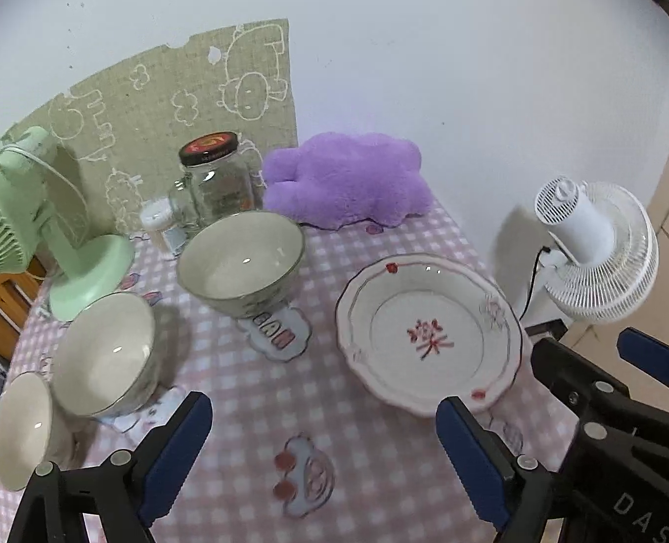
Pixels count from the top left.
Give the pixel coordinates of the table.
<241, 392>
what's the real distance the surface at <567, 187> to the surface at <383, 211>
31.0cm.
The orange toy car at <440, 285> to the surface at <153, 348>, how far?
Not in view.
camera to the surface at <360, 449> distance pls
20.5cm.
